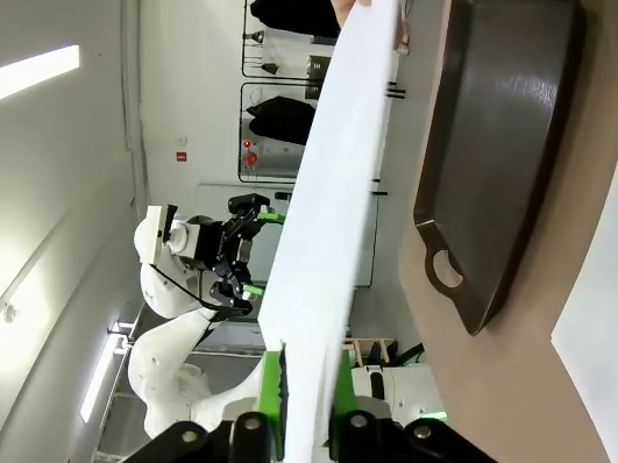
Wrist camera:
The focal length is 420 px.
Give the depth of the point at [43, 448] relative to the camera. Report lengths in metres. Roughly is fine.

About 2.32 m

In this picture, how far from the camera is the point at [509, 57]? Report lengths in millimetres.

About 412 mm

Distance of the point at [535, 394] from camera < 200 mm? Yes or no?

No

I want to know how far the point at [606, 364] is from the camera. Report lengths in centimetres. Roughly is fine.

About 26 cm

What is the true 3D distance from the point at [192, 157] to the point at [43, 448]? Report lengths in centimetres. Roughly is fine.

About 310 cm

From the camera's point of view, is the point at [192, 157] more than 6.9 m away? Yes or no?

No

